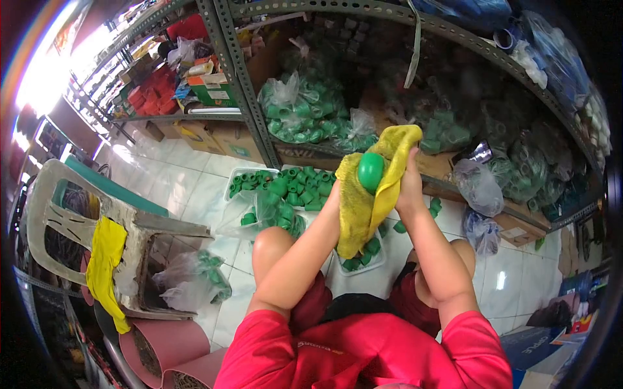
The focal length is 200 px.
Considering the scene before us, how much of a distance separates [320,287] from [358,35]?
956 millimetres

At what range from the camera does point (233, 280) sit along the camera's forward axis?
2.639ft

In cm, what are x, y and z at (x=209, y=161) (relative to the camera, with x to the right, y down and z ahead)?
(-63.0, -22.8, 106.9)

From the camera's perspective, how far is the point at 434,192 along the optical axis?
0.864 meters

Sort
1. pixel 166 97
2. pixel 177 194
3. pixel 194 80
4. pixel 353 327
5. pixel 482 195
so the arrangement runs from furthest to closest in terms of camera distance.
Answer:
pixel 177 194
pixel 166 97
pixel 194 80
pixel 482 195
pixel 353 327

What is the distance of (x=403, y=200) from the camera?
13.77 inches

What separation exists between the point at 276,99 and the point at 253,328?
1.962ft

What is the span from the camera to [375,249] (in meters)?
0.731

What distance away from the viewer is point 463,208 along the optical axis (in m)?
0.863

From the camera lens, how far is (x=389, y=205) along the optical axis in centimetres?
35.6

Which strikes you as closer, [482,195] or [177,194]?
[482,195]

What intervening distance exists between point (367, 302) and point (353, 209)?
25.3cm

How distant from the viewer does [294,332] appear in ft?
1.094

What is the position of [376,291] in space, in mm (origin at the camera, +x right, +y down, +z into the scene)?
(263, 389, 753)

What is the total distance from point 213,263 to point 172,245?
360 mm

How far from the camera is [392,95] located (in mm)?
664

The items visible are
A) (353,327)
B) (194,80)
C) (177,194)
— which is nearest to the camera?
(353,327)

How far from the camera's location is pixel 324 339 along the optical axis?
0.956 feet

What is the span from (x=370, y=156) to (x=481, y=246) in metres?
0.730

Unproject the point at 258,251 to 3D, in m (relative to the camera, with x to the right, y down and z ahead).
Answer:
(-0.116, 0.108, 0.390)

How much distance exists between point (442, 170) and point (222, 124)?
97.8 centimetres

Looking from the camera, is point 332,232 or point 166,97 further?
point 166,97
